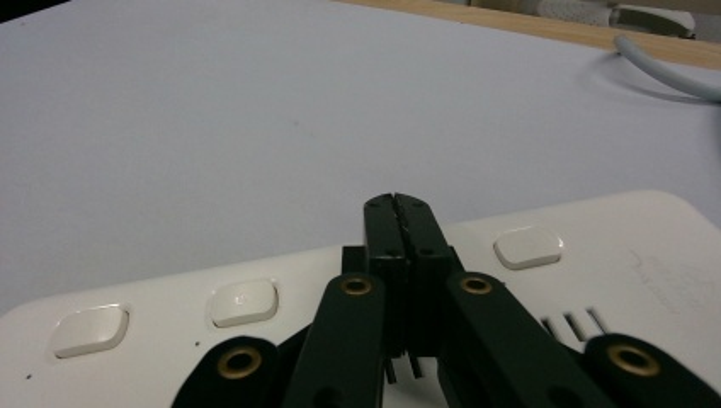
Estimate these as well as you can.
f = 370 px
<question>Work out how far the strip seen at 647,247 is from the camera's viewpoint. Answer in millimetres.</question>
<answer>107 mm</answer>
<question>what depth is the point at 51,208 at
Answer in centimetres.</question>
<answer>17.6 cm</answer>
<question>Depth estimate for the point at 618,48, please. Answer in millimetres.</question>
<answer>219 mm</answer>
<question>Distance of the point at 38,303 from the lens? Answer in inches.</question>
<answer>4.2 in</answer>
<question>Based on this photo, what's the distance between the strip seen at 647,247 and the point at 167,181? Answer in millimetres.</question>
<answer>198 mm</answer>
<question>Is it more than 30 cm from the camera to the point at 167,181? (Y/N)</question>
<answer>N</answer>
